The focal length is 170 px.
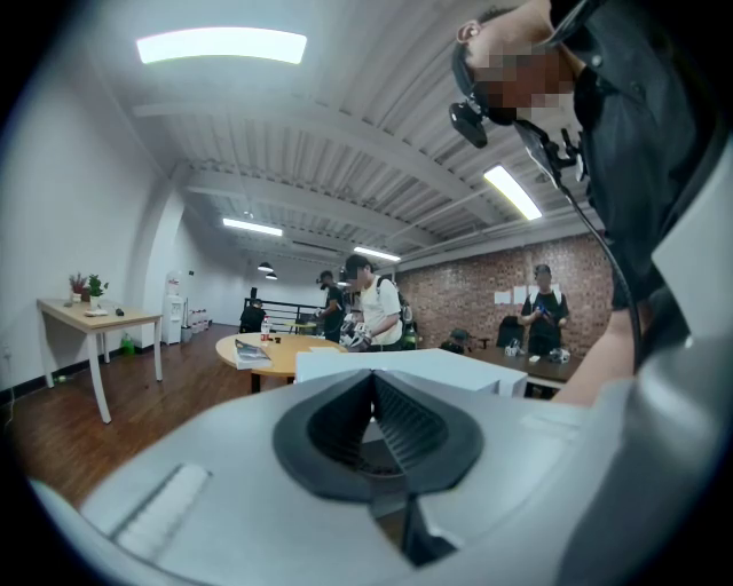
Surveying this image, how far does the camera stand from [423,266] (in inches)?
173.68

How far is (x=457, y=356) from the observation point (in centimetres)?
43.6

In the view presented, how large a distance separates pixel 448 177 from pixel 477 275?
79.46 inches

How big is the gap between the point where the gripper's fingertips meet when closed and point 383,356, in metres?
0.346

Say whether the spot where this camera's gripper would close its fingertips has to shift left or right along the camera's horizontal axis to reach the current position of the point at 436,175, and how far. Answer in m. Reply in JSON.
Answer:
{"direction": "right", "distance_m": 0.804}

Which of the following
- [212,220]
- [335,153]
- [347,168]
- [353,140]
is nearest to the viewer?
[353,140]

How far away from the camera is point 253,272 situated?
434.9cm

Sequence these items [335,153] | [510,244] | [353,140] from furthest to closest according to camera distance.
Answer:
[510,244] → [335,153] → [353,140]

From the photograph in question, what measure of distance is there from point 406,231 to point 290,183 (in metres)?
2.295

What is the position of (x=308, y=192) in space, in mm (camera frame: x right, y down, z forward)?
(-950, -1521, 2548)

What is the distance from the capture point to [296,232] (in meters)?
4.106

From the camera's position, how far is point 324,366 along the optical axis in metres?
0.318

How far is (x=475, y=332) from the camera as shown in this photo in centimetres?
287.2

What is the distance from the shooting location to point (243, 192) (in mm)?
2113

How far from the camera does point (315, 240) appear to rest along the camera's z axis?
14.136ft

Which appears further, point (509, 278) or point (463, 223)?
point (463, 223)

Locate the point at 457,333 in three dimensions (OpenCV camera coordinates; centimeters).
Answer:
(178.7, 94.7, 312.2)

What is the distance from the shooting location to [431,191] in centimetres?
234.5

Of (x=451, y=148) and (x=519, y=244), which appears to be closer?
(x=451, y=148)

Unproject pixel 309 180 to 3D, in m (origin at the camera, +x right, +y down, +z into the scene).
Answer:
(-0.868, -1.608, 2.323)

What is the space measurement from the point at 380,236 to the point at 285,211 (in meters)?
2.244

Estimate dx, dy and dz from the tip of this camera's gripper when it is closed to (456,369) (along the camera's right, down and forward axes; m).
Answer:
(0.188, 0.130, 0.224)

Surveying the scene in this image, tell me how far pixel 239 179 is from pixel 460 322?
14.878ft

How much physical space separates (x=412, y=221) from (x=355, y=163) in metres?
1.777

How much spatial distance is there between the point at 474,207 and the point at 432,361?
2527mm

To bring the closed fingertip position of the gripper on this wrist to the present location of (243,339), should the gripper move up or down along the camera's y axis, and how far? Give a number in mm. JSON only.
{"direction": "down", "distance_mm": 376}

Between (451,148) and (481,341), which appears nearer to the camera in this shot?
(451,148)
